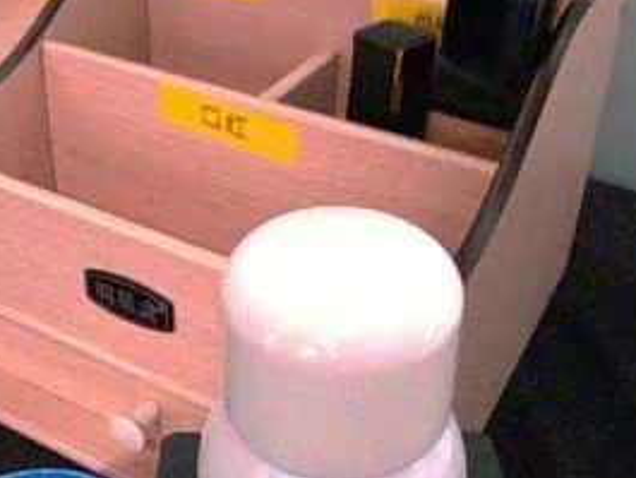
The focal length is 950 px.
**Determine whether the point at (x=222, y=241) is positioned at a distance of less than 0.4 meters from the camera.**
Yes

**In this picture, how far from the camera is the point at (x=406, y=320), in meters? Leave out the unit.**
0.122

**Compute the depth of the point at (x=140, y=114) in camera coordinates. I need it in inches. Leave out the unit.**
11.9

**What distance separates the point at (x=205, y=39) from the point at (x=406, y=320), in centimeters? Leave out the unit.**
25.1

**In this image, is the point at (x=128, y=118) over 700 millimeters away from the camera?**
No

